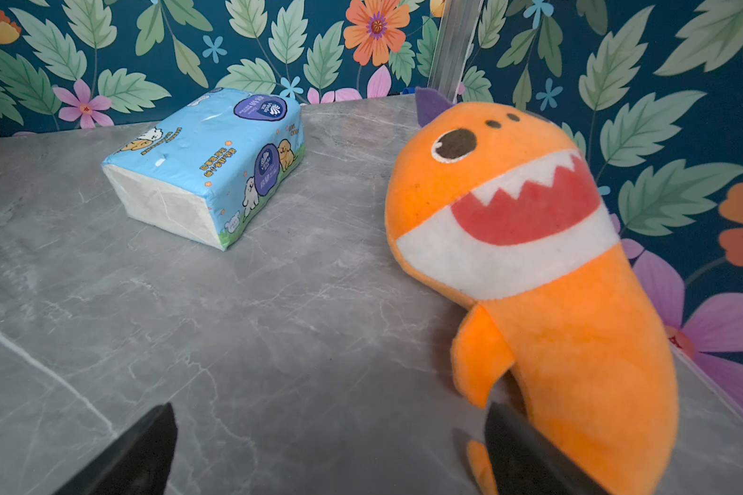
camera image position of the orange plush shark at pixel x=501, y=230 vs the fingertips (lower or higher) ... higher
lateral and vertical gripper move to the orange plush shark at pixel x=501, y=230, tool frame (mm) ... 84 to the right and 23 up
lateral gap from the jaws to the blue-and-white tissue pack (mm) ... 82 to the left
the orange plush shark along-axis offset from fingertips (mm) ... 75
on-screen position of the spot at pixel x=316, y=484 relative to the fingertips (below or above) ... below
